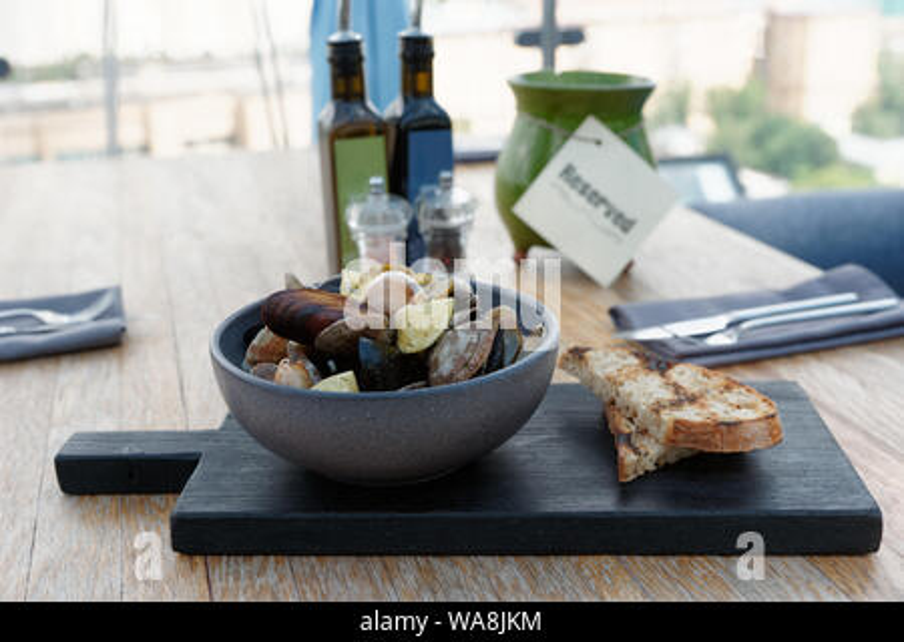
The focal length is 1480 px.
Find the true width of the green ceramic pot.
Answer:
135 millimetres
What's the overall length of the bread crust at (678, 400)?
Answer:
136 millimetres
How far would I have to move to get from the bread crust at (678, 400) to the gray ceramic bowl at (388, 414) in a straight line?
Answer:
197 millimetres
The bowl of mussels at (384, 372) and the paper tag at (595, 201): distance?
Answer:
469 millimetres
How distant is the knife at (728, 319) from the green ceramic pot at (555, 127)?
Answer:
243 millimetres
